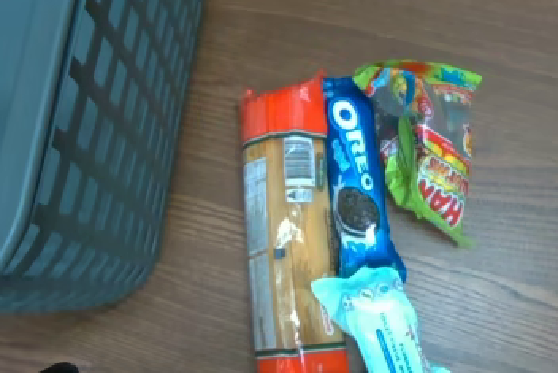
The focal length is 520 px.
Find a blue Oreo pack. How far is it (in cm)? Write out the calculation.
Pixel: (354, 165)
Opposite edges: (349, 79), (372, 268)
Size in the image = sqrt((372 - 349)^2 + (268 - 79)^2) = 190 px
Actual size ≈ 17.4 cm
Depth = focal length * actual size / size in the image = 520 * 17.4 / 190 = 47.6 cm
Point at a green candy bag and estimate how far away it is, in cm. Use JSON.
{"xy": [420, 92], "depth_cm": 42.8}
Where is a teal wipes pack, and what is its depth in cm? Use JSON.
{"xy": [365, 300], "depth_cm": 40.6}
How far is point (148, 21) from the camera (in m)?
0.34
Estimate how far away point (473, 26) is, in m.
0.53
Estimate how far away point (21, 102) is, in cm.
21.9
